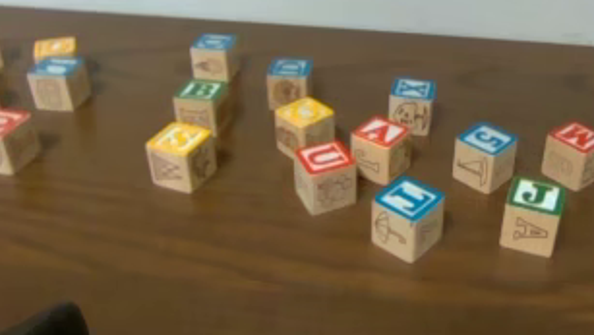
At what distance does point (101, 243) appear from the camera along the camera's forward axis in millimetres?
376

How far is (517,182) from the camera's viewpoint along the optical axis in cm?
34.5

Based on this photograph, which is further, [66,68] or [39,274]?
[66,68]

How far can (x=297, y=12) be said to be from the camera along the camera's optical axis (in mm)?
624

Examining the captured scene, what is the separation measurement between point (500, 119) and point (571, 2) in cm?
17.9

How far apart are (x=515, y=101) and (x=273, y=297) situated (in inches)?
10.52

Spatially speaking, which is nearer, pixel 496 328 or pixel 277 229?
pixel 496 328

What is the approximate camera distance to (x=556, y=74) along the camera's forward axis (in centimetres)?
51.8

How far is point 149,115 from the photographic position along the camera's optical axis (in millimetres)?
492

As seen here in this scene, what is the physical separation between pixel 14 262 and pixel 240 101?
200 millimetres

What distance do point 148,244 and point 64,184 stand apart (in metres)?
0.088

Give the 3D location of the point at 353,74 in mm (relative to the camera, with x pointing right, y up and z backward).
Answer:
(49, 79, -533)

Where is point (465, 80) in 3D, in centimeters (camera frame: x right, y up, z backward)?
(14.4, 7.4, -51.8)

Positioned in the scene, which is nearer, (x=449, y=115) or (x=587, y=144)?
(x=587, y=144)

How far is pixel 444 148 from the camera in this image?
43.5 cm

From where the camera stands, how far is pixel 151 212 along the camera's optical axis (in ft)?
1.300

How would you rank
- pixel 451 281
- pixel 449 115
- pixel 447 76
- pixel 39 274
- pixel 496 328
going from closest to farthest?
pixel 496 328 < pixel 451 281 < pixel 39 274 < pixel 449 115 < pixel 447 76

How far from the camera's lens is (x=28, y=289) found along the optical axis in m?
0.351

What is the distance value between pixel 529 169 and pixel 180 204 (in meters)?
0.227

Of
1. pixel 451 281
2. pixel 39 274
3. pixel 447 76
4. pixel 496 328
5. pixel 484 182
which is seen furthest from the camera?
pixel 447 76

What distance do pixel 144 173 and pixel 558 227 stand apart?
264 mm

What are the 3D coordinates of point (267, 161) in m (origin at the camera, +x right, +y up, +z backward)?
(-0.018, 0.004, -0.434)

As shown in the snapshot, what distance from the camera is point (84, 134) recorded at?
475 mm
